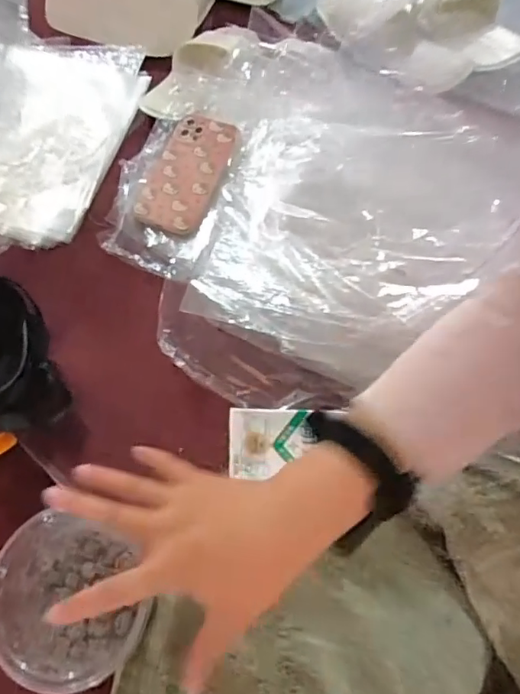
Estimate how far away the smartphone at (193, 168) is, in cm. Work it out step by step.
Edges: (209, 118), (161, 231)
True size parallel to the image plane ≈ 15.0 cm
Apparent size = √((209 − 161)² + (231 − 118)²) = 123 px
Focal length ≈ 520 px
Distance = focal length × true size ÷ apparent size = 520 × 15.0 ÷ 123 = 63.4 cm
